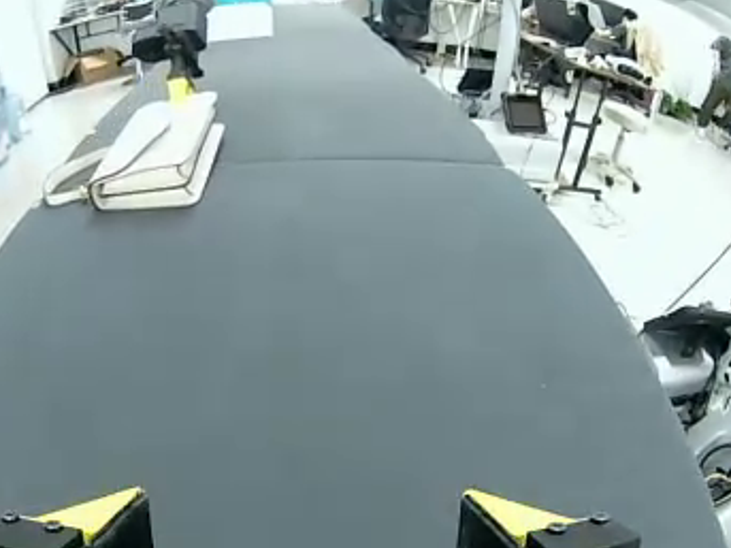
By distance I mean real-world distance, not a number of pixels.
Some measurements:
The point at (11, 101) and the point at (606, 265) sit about 418 centimetres from each other.
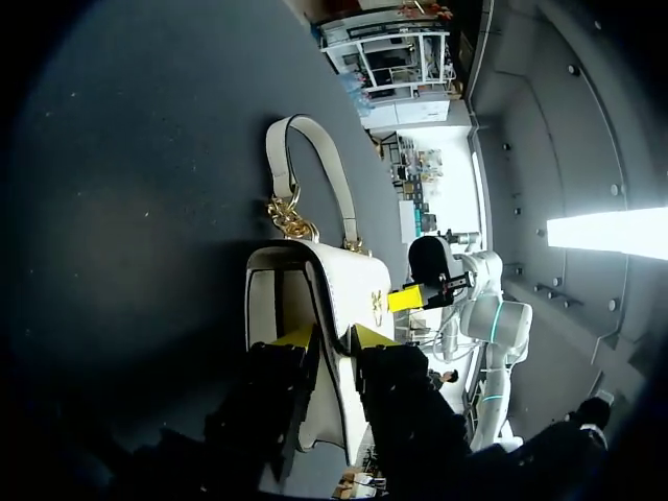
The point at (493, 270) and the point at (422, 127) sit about 543 centimetres from each other.
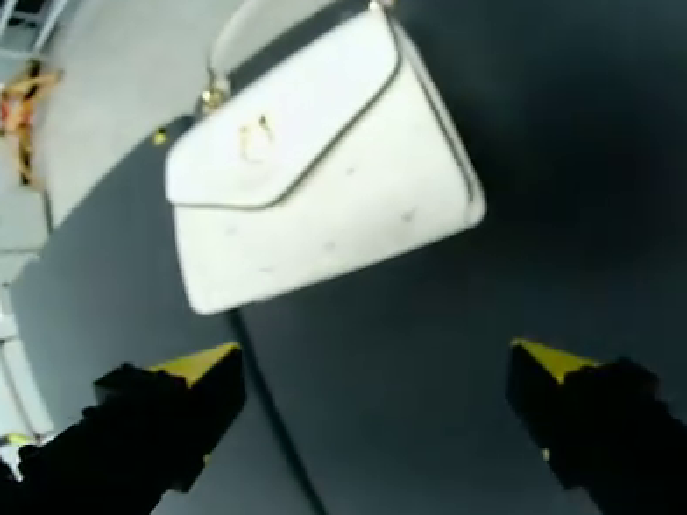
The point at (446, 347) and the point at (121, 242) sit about 38 centimetres from each other.
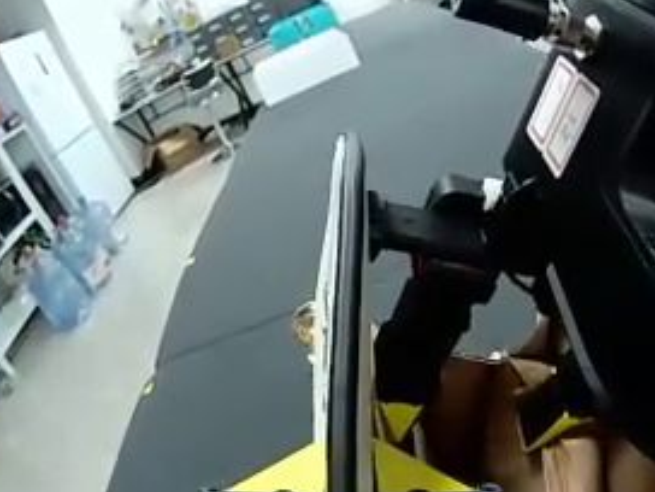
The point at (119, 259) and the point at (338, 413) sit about 388 centimetres from each other.
